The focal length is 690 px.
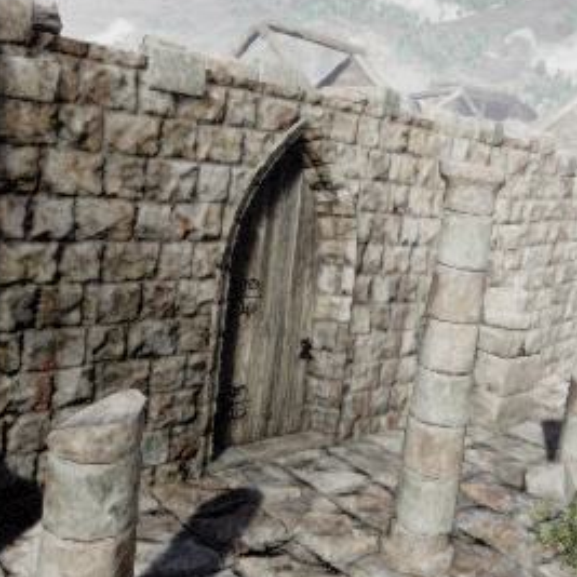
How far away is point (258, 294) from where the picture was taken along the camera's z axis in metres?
8.53

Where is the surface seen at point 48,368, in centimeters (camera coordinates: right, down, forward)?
(-222, 73, 682)

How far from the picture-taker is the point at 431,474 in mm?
6648

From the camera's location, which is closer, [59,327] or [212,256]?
[59,327]

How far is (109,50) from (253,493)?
4.93 metres

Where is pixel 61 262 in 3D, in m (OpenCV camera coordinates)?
(-2.05, -0.26, 6.59)

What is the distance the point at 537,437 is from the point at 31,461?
24.6ft

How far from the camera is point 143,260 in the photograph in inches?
280

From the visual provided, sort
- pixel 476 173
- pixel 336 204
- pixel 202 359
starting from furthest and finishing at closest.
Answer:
pixel 336 204 > pixel 202 359 > pixel 476 173

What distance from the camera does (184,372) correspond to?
778 cm

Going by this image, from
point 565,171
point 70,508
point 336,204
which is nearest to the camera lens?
point 70,508

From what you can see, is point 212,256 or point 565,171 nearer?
point 212,256

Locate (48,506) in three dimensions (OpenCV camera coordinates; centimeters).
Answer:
(-143, 131, 447)

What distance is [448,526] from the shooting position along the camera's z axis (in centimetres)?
681

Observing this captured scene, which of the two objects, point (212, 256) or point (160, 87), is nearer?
point (160, 87)

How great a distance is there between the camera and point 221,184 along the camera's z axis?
7434mm

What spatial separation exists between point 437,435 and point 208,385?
2.71 m

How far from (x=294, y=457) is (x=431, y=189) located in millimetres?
4123

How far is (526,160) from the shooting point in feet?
36.2

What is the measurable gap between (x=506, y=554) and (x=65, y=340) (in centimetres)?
500

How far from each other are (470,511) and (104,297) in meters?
4.82

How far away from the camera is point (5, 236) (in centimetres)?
621

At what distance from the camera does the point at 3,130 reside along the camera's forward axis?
5940mm
